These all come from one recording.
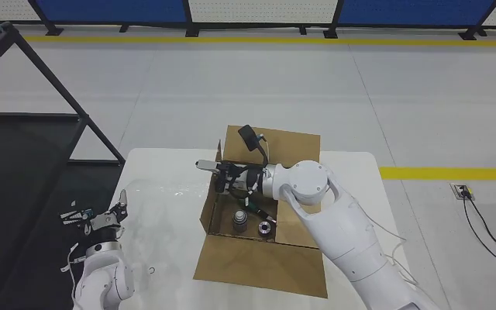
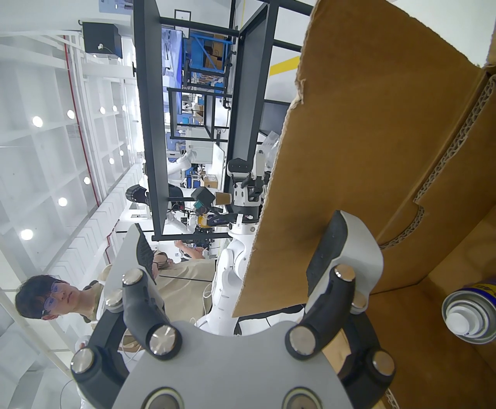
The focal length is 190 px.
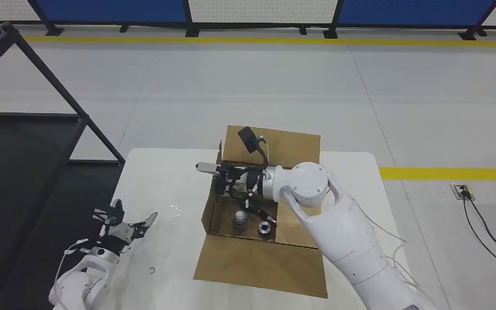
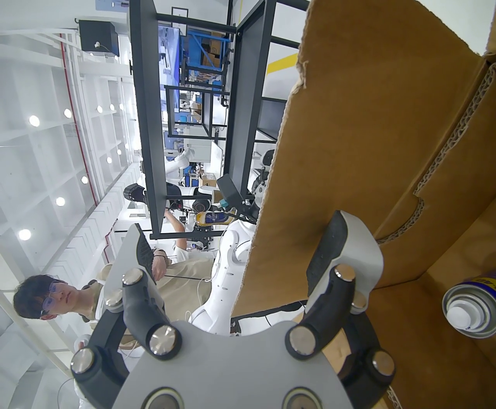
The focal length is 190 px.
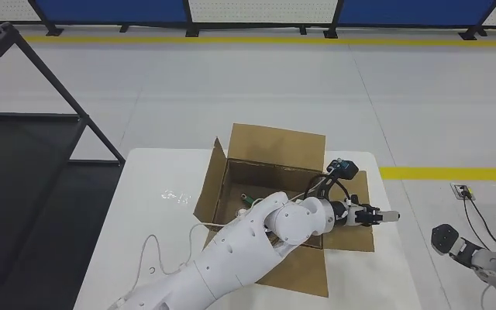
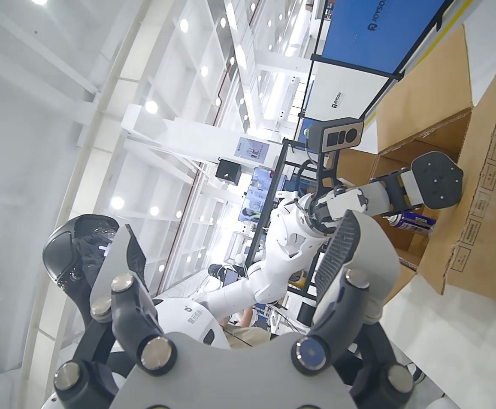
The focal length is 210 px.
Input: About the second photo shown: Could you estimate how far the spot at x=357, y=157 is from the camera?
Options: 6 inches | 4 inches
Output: 4 inches
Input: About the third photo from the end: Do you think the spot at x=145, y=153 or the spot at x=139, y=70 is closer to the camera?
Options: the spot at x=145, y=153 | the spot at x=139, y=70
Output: the spot at x=139, y=70
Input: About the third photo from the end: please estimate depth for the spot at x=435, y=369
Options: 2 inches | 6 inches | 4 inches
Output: 6 inches
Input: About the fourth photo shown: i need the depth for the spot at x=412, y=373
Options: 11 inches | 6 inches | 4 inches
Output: 6 inches
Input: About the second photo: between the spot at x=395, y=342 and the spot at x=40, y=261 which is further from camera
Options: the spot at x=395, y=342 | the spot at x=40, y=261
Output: the spot at x=40, y=261
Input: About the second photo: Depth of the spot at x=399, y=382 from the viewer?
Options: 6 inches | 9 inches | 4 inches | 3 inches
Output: 6 inches
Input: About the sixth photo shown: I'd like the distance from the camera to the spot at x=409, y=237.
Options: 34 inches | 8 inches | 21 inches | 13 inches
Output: 21 inches
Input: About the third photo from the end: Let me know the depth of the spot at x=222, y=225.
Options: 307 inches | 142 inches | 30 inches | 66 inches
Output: 30 inches
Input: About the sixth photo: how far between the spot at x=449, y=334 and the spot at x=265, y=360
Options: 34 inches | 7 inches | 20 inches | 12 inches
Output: 20 inches
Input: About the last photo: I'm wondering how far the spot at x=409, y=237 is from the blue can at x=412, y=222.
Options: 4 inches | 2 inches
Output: 4 inches
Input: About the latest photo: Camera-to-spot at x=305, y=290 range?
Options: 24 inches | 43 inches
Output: 43 inches
